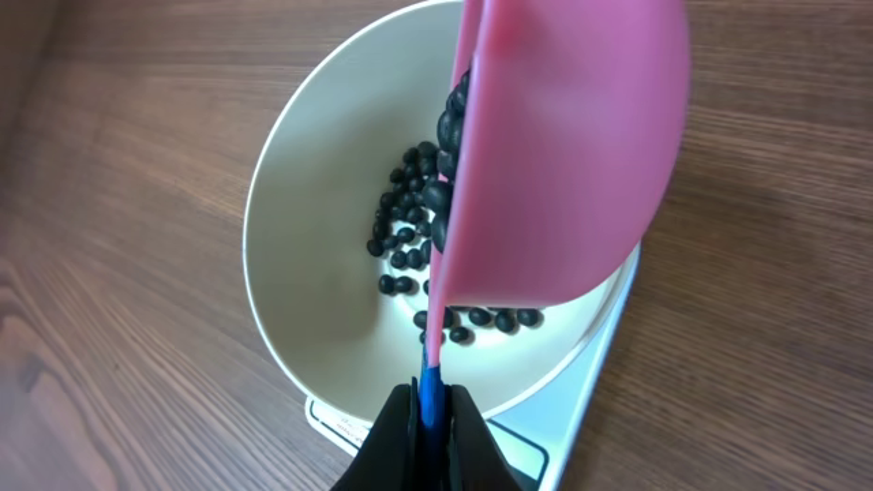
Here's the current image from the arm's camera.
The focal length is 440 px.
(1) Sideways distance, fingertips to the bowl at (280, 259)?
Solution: 2.9 in left
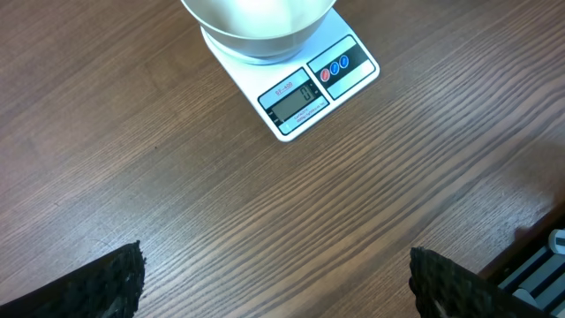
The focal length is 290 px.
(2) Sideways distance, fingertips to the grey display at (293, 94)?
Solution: 0.4 in right
